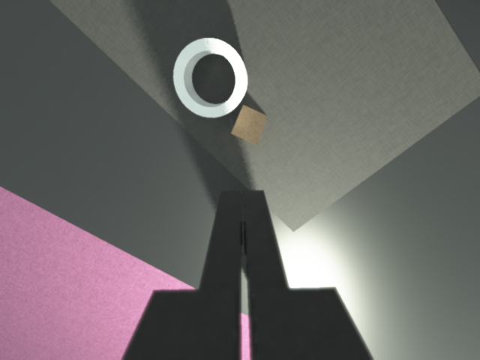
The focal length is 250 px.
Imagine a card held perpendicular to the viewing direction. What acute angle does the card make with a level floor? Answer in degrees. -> 23
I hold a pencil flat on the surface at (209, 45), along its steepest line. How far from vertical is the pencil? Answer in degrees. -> 90
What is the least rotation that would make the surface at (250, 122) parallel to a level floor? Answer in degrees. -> 54
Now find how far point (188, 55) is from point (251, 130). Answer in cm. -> 14.0
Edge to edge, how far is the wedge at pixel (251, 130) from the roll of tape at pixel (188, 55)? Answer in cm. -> 0.7
